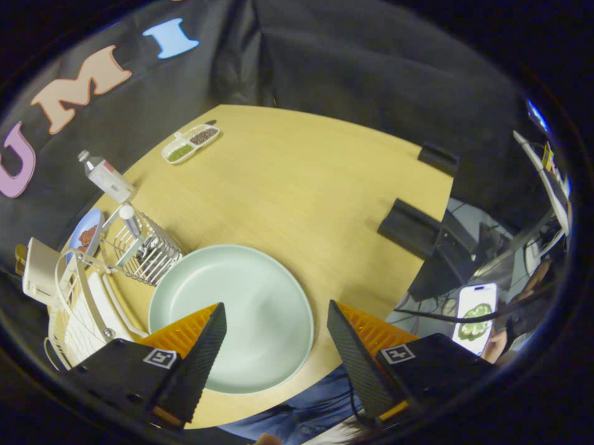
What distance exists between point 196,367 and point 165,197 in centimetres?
40.5

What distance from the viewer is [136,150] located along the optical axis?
56.6 centimetres

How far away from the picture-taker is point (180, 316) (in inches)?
8.18

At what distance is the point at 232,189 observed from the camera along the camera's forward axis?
0.342 meters

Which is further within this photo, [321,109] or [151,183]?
[321,109]

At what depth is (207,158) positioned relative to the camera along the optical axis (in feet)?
1.393

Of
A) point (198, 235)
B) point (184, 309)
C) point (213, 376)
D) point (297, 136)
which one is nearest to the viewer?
point (213, 376)

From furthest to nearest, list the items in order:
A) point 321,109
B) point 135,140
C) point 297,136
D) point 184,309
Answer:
point 321,109
point 135,140
point 297,136
point 184,309

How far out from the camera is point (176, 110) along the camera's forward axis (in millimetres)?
580

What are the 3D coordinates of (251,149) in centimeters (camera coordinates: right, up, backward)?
(-9.5, 18.3, -40.8)

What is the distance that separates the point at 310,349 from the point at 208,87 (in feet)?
3.175

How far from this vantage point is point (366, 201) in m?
0.273

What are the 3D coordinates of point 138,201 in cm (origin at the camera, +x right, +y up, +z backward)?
(-37.4, 6.4, -37.5)

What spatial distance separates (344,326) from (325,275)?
0.122 meters

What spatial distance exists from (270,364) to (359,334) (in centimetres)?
14.4

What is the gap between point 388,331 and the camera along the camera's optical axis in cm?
9.0

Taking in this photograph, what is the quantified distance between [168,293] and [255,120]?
20.78 inches

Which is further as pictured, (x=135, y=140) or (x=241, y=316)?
(x=135, y=140)

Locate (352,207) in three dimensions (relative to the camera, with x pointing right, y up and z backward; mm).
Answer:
(76, 23, -271)

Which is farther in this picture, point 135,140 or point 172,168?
point 135,140

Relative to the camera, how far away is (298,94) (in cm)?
82.6

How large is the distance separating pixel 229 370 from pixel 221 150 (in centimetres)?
48.8

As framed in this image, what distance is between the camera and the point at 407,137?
2.373 ft
